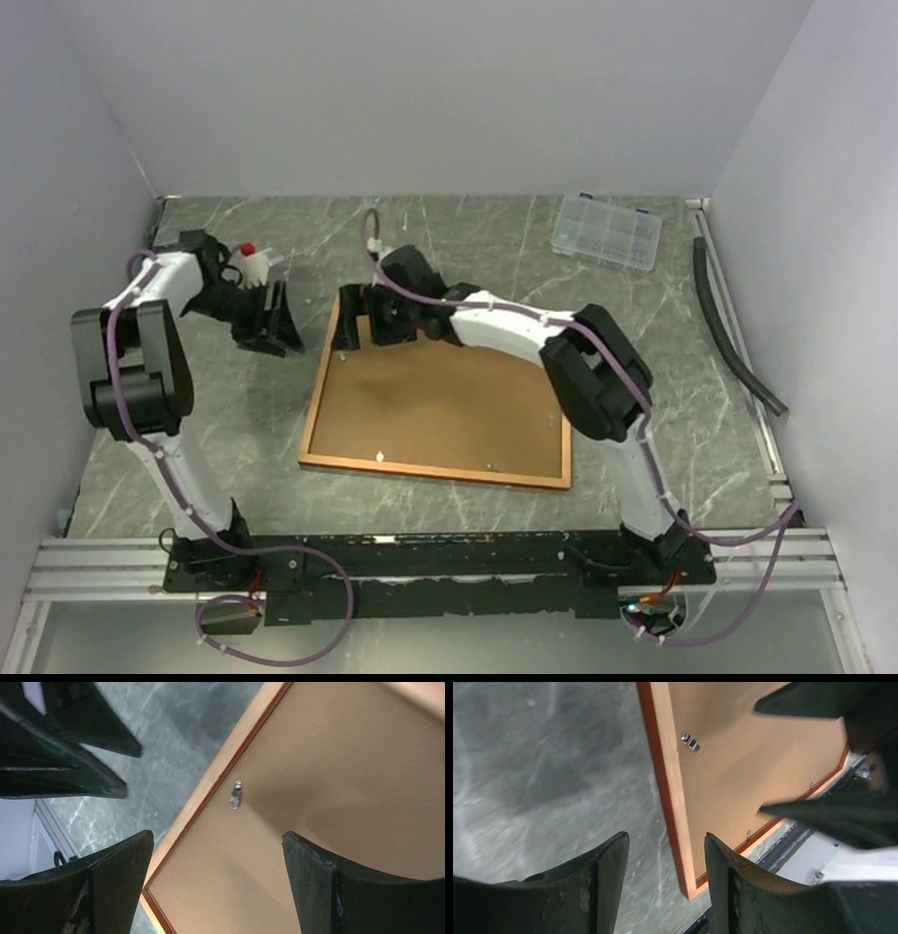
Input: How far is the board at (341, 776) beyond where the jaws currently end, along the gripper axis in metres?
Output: 0.035 m.
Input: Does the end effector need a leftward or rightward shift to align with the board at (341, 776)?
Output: Right.
